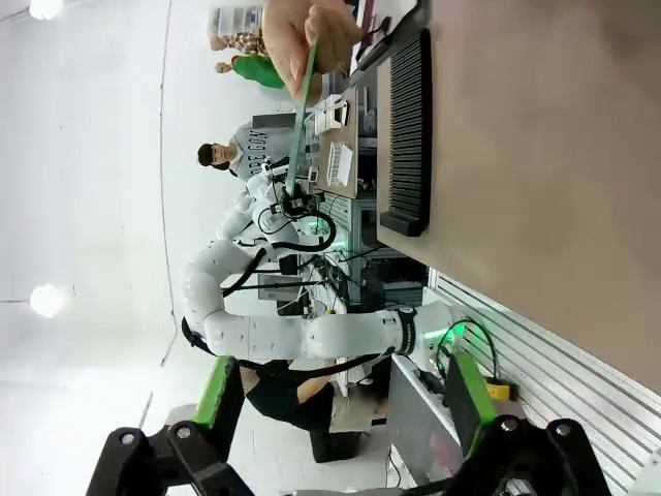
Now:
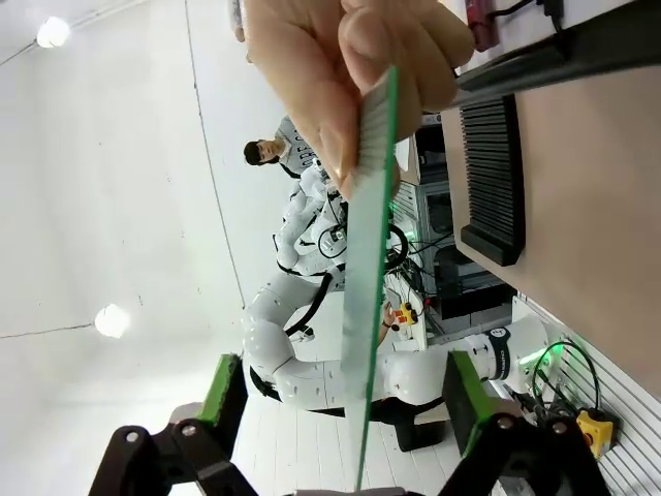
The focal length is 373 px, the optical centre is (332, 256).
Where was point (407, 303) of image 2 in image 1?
[332, 310]
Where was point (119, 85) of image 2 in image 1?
[90, 71]
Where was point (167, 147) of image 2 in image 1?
[124, 141]
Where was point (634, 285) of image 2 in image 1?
[507, 232]
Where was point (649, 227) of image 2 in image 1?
[516, 185]
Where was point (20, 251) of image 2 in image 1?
out of view
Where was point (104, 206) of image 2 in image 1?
[54, 188]
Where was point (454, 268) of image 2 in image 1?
[380, 283]
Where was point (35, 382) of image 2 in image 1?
out of view
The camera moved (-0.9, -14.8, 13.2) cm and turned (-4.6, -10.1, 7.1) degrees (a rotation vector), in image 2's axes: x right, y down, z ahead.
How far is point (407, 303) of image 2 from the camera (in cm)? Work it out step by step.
Same point in image 1: (332, 310)
Lens distortion: small
Corrected for the turn = (332, 310) rotated by (4.6, 10.1, -7.1) degrees = (403, 276)
Disparity in y = 276 − 303 = -27 px
Pixels from centre = 276 − 256 = 20 px
Depth = (focal length × move down − pixels from centre × move ahead) ÷ disparity = (373 × (-14.8) − 20 × 13.2) ÷ (-27) = (-5520.4 − 264) ÷ (-27) = -5784.4 ÷ (-27) = 214.2 cm
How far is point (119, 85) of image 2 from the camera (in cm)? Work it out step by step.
Same point in image 1: (90, 71)
Lens distortion: too large to triangulate
Depth by eye ≈ 409.8 cm
